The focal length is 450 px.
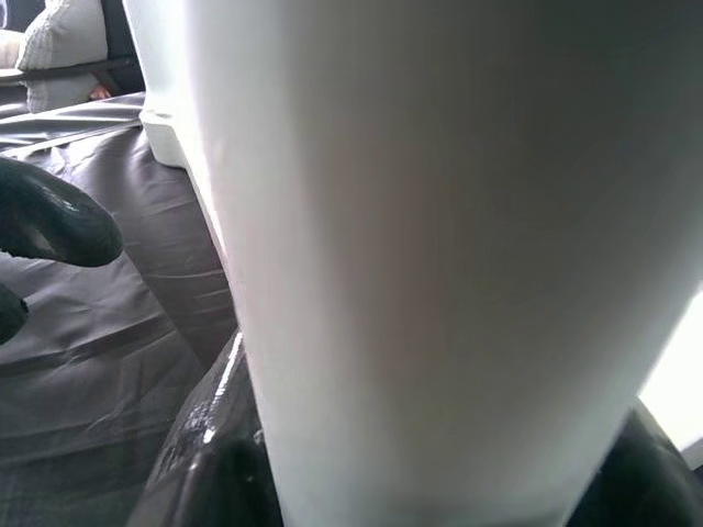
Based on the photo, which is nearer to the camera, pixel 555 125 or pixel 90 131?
pixel 555 125

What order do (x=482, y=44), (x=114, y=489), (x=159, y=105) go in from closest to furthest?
(x=482, y=44), (x=114, y=489), (x=159, y=105)

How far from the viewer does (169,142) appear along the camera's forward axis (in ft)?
1.02

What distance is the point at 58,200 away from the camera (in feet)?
0.41

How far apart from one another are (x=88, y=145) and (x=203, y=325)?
10.30 inches

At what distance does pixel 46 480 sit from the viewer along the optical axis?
13.3cm

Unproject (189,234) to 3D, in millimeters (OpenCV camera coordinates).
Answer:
(-92, -15, 250)

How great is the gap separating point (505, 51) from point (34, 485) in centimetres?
16.6

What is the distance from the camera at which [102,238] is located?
0.14 metres

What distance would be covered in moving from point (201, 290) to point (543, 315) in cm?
18.5

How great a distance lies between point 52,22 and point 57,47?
0.146 ft

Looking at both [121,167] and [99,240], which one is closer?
[99,240]

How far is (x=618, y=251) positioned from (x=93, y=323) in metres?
0.20

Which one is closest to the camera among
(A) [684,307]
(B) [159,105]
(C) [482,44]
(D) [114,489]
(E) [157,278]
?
(C) [482,44]

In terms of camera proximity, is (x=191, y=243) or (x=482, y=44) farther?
(x=191, y=243)

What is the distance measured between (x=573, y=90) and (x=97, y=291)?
21.9cm

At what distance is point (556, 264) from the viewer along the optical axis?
1.77 inches

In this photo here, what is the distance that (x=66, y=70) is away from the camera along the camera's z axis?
920mm

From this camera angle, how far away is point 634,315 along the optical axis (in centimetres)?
5.2

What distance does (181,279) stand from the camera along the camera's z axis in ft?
0.70

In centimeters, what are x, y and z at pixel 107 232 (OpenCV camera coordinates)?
(-7.5, -0.9, 13.5)

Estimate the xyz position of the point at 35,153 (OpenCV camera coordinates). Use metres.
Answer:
(-0.250, -0.086, 0.348)

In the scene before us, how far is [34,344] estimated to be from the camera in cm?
17.8
